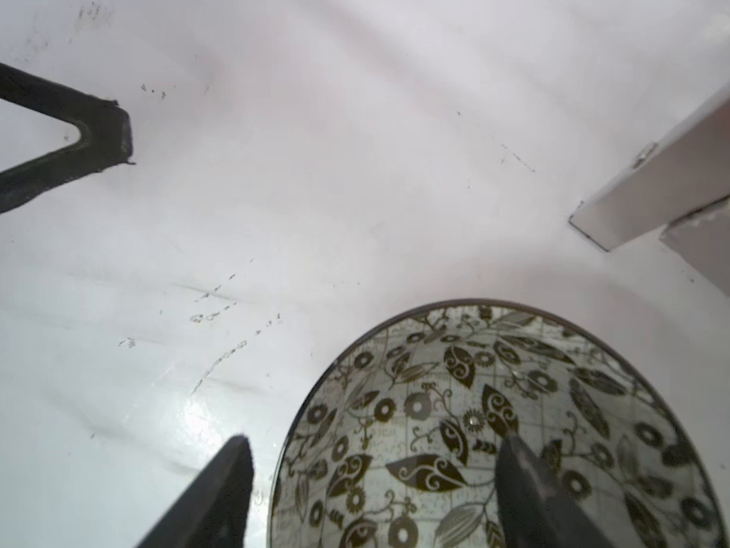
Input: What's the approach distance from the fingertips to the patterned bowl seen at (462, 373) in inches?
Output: 2.0
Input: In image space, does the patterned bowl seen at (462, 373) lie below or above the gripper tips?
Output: above
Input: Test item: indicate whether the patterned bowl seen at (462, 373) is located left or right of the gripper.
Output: right
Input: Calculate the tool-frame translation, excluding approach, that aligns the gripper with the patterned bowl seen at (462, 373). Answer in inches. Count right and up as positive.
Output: (1.4, -1.0)
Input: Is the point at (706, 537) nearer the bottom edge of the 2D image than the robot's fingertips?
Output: yes
